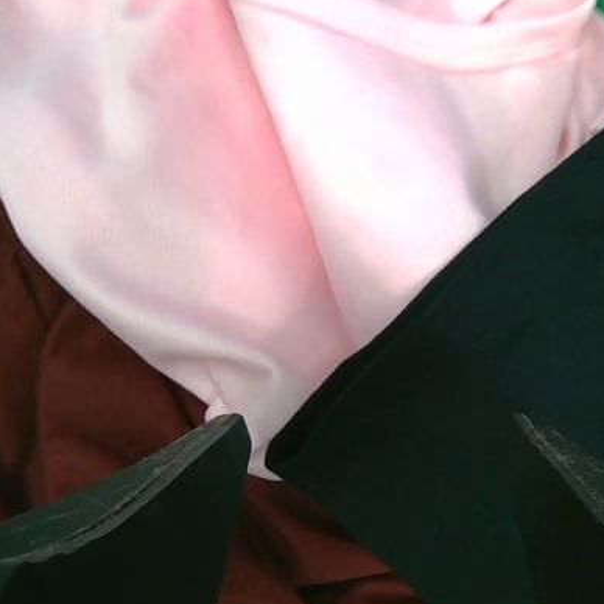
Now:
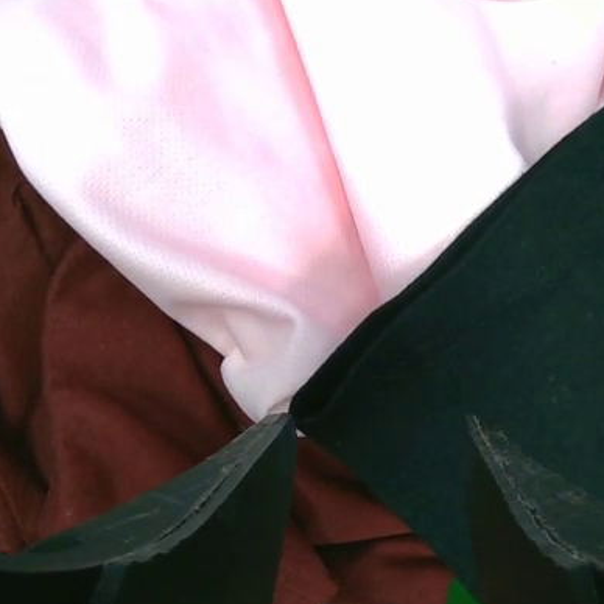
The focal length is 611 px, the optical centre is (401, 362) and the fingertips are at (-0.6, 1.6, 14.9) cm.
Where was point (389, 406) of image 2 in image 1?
[363, 448]
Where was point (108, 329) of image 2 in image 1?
[99, 382]
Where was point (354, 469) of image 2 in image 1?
[331, 510]
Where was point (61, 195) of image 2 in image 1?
[55, 259]
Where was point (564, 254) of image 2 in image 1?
[525, 302]
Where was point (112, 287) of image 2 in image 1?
[102, 342]
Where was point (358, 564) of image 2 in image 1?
out of view
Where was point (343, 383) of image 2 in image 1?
[318, 428]
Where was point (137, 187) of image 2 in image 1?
[125, 250]
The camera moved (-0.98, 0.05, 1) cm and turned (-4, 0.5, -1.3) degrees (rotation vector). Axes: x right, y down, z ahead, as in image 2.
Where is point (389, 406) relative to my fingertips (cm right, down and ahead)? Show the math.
Same point in image 1: (363, 448)
Lens distortion: small
Without the rotation = (363, 448) rotated by (4, -0.5, 1.3) degrees = (356, 404)
Disparity in x = 356 - 389 = -33 px
Pixels from centre = 356 - 401 = -45 px
Depth = (focal length * move right - pixels from centre * move ahead) / disparity = (611 * (-0.98) - (-45) * 1) / (-33) = (-598.78 - (-45)) / (-33) = -553.78 / (-33) = 16.8 cm
Right of the camera = (x - centre x) * depth / focal length = (389 - 401) * 16.8 / 611 = -0.3 cm
Down from the camera = (y - centre y) * depth / focal length = (406 - 362) * 16.8 / 611 = 1.2 cm
From the fingertips = (right, down, depth) - fingertips = (-0.3, 1.2, 16.8) - (-0.6, 1.6, 14.9) = (0.3, -0.4, 1.9) cm
Between the fingers? maybe
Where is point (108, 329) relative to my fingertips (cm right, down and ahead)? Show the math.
Same point in image 1: (99, 382)
Lens distortion: small
Without the rotation = (99, 382) rotated by (4, -0.5, 1.3) degrees = (92, 332)
Disparity in x = 92 - 108 = -16 px
Pixels from centre = 92 - 401 = -309 px
Depth = (focal length * move right - pixels from centre * move ahead) / disparity = (611 * (-0.98) - (-309) * 1) / (-16) = (-598.78 - (-309)) / (-16) = -289.78 / (-16) = 18.1 cm
Right of the camera = (x - centre x) * depth / focal length = (108 - 401) * 18.1 / 611 = -8.7 cm
Down from the camera = (y - centre y) * depth / focal length = (329 - 362) * 18.1 / 611 = -1.0 cm
From the fingertips = (right, down, depth) - fingertips = (-8.7, -1.0, 18.1) - (-0.6, 1.6, 14.9) = (-8.1, -2.6, 3.2) cm
Between the fingers? no
